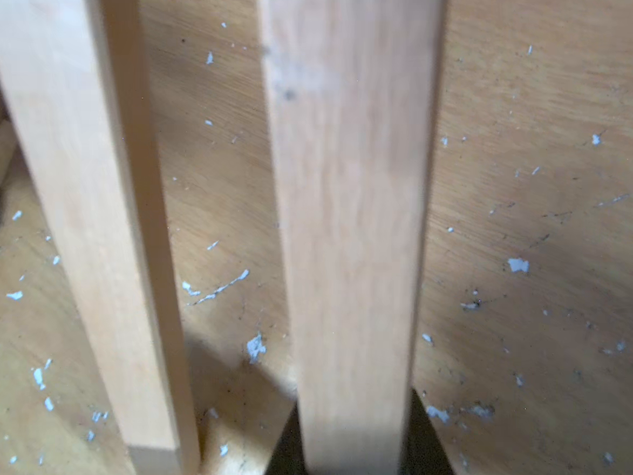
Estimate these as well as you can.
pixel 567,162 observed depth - 14 centimeters
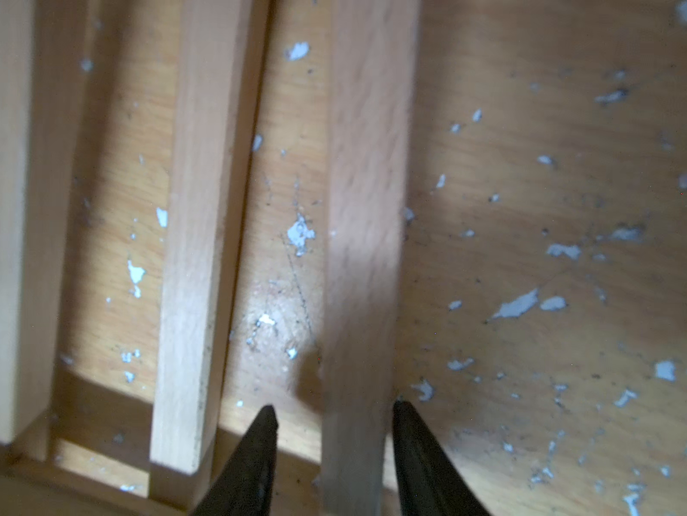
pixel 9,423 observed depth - 10 centimeters
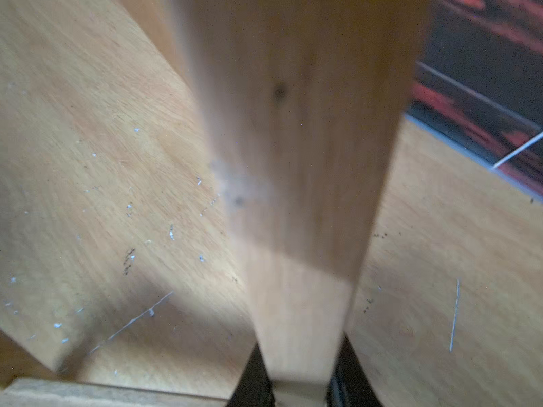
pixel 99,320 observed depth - 17 centimeters
